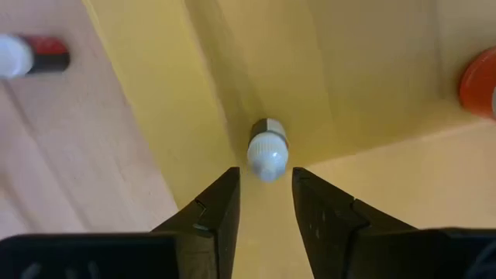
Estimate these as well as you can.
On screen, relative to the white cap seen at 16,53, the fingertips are lower.
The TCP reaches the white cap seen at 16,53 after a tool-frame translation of 4.2 inches to the left, 2.1 inches up and 0.6 inches forward.
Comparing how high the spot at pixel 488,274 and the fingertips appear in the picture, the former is lower.
